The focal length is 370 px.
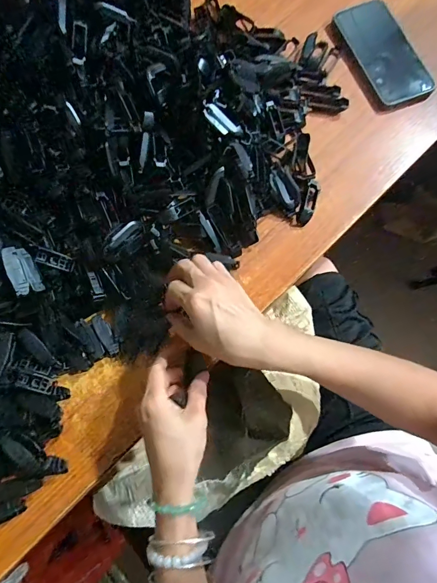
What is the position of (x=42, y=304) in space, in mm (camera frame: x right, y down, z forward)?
(-185, 14, 379)

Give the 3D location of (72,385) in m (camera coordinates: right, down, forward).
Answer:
(-0.162, 0.104, 0.400)

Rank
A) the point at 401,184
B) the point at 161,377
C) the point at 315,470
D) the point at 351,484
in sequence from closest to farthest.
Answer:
the point at 351,484 → the point at 161,377 → the point at 315,470 → the point at 401,184

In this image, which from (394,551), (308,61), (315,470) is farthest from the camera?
(308,61)

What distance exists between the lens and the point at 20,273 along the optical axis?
35.9 cm

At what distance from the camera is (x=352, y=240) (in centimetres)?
117.2

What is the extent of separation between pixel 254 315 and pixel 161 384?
111mm

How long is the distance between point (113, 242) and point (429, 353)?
1068 millimetres

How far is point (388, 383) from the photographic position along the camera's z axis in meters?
0.337

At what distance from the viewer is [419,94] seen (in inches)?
19.34

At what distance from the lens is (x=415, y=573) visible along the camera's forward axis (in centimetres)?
19.6

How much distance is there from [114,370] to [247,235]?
0.216 meters

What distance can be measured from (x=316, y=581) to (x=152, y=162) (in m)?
0.417

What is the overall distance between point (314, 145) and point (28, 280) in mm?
378

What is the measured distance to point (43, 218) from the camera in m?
0.393

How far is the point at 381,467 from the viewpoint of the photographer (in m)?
0.417

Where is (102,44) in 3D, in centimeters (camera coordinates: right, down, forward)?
(-13.2, -27.9, 42.0)

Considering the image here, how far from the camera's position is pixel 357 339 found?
0.524 m

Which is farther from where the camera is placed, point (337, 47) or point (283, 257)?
point (337, 47)

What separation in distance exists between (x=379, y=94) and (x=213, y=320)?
15.43 inches

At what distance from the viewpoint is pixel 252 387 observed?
523mm

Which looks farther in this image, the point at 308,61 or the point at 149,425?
the point at 308,61

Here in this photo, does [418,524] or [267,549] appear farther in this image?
[267,549]
